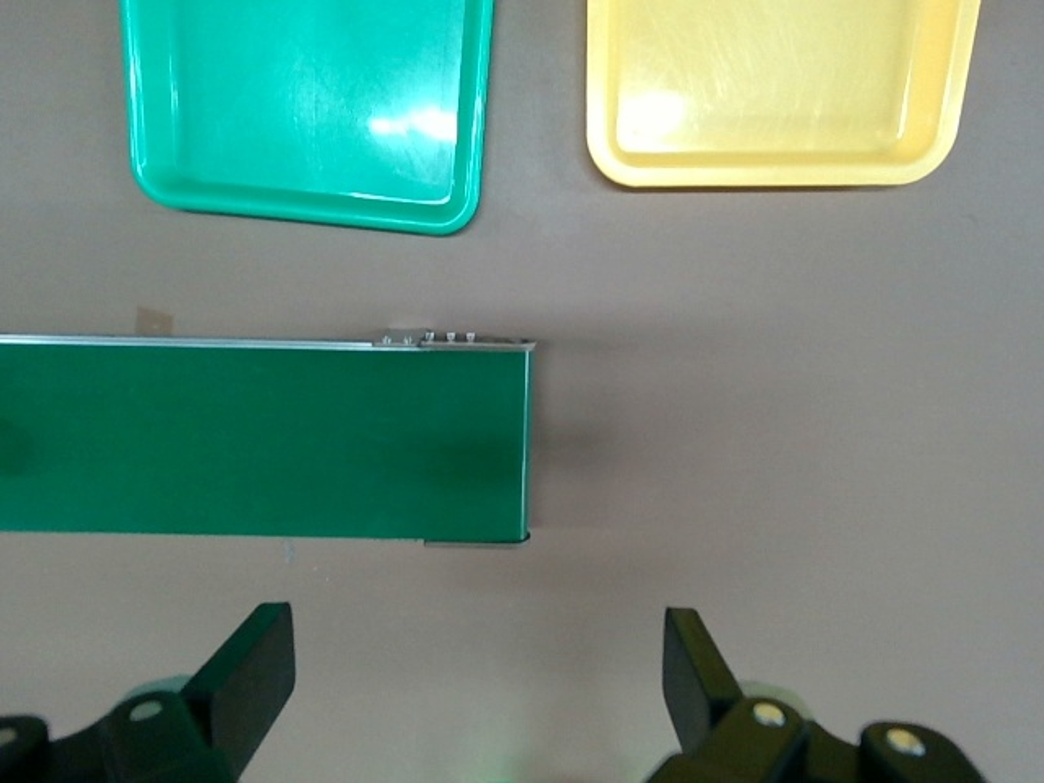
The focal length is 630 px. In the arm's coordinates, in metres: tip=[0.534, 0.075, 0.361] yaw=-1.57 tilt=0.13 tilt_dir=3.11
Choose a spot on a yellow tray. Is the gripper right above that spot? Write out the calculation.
Yellow tray: at (715, 93)
Where the gripper would land: (508, 378)
Error right in the picture ≈ 0.154 m
Error up in the picture ≈ 0.202 m
Picture right, in the arm's axes = (cos(yaw), sin(yaw)) = (cos(-1.57), sin(-1.57)) = (0.001, -1.000)
Picture up, in the arm's axes = (-sin(yaw), cos(yaw)) = (1.000, 0.001)
Move = error right × picture right + error up × picture up = 0.154 × (0.001, -1.000) + 0.202 × (1.000, 0.001) = (0.202, -0.154) m
Target = tip + move = (0.534, 0.075) + (0.202, -0.154) = (0.736, -0.079) m
Distance to move = √(0.202² + (-0.154)²) = 0.254 m
Lined up (within 0.02 m)? 0.254 ≥ 0.02, so no
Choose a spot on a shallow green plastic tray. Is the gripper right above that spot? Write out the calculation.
Shallow green plastic tray: at (291, 110)
Where the gripper would land: (508, 378)
Error right in the picture ≈ -0.161 m
Error up in the picture ≈ 0.193 m
Picture right, in the arm's axes = (cos(yaw), sin(yaw)) = (cos(-1.57), sin(-1.57)) = (0.001, -1.000)
Picture up, in the arm's axes = (-sin(yaw), cos(yaw)) = (1.000, 0.001)
Move = error right × picture right + error up × picture up = -0.161 × (0.001, -1.000) + 0.193 × (1.000, 0.001) = (0.193, 0.161) m
Target = tip + move = (0.534, 0.075) + (0.193, 0.161) = (0.727, 0.236) m
Distance to move = √(0.193² + 0.161²) = 0.251 m
Lined up (within 0.02 m)? 0.251 ≥ 0.02, so no
